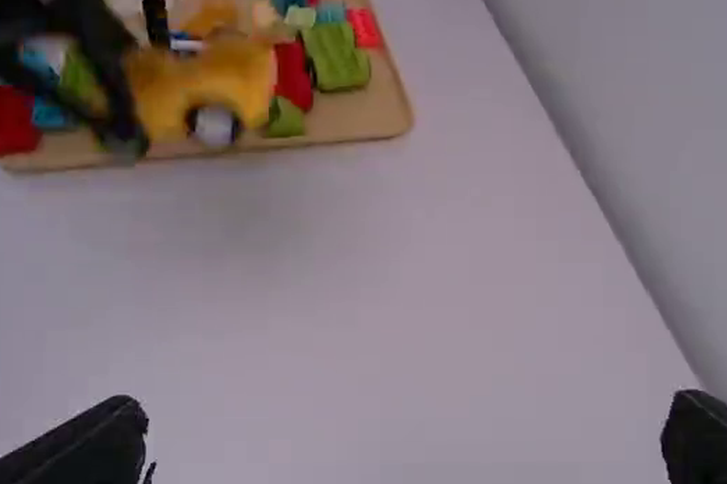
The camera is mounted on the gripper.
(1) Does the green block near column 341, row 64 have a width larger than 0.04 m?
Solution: Yes.
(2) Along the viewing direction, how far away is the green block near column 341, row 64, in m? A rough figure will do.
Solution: Approximately 0.56 m.
